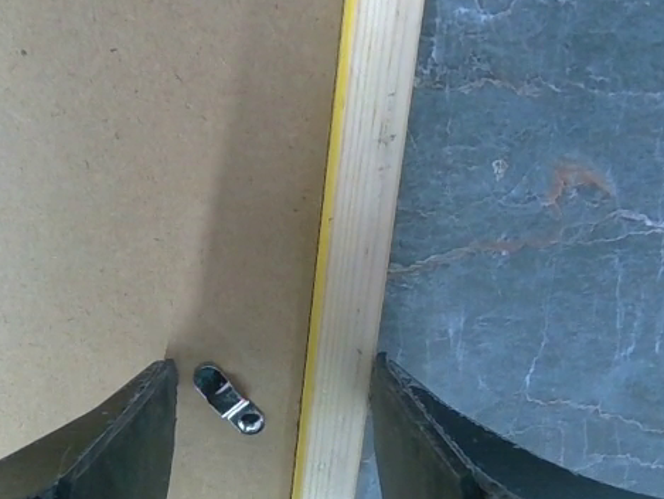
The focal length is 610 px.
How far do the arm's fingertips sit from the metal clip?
0.023 m

